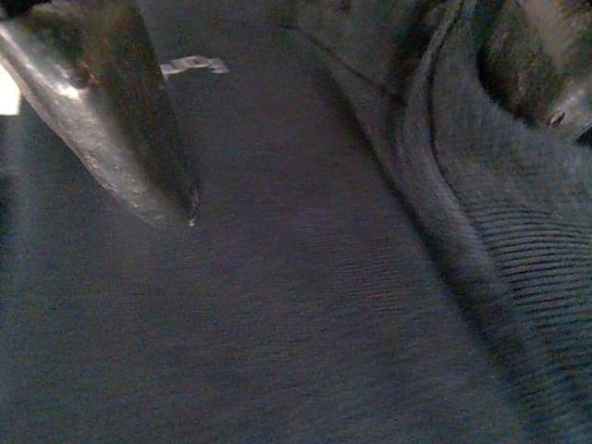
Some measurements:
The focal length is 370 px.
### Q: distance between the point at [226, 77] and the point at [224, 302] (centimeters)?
8.3

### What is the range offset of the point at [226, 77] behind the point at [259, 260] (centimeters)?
4.0

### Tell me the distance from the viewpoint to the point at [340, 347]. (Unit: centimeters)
8.1

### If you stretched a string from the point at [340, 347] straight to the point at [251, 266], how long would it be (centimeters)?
2.7

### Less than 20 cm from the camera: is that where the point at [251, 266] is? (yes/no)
Yes

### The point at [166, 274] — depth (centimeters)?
8.7

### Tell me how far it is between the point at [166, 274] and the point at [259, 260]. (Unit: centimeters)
2.3

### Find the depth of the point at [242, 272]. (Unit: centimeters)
8.4

